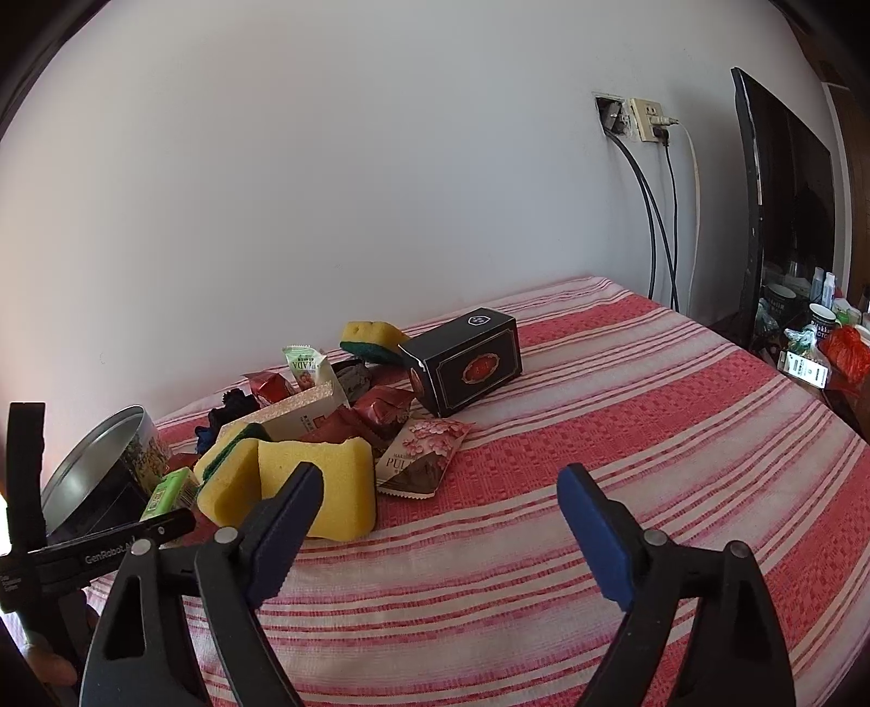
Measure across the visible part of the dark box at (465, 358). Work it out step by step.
True size ≈ 6.9 cm
Edge pixels: (449, 321), (482, 395)
Size in pixels = √((482 − 449)² + (395 − 321)²) = 81 px
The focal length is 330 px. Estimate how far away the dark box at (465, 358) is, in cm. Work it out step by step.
Distance from the camera = focal length × true size ÷ size in pixels = 330 × 6.9 ÷ 81 = 28.1 cm
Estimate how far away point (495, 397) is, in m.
0.277
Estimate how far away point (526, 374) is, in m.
0.294
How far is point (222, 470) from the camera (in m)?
0.180
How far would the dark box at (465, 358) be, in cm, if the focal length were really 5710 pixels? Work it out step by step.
Distance from the camera = focal length × true size ÷ size in pixels = 5710 × 6.9 ÷ 81 = 486.4 cm
